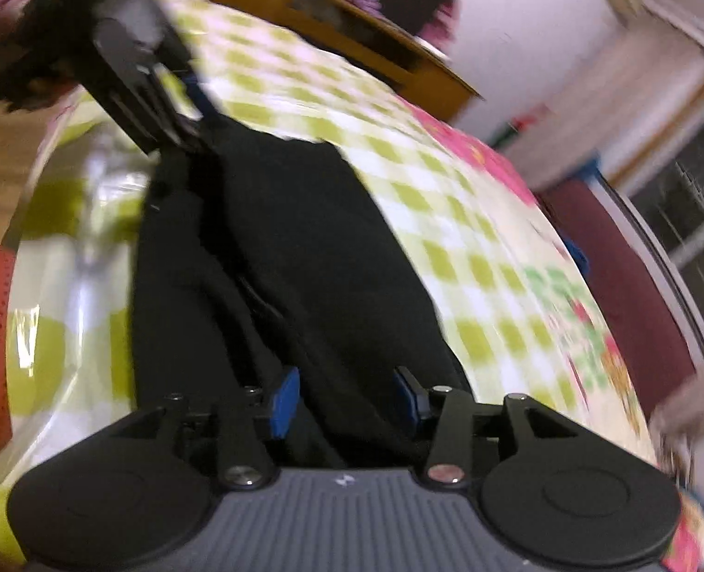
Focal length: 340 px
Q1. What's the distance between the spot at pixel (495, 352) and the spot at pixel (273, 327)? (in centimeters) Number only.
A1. 29.9

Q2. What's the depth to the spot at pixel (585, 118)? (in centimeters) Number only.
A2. 172.5

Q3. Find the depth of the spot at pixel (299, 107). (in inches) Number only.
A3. 17.7

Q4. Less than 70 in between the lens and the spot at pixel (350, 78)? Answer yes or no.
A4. Yes

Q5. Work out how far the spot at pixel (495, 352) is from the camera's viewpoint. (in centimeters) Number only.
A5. 38.7

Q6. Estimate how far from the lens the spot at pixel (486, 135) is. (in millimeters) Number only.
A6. 2222

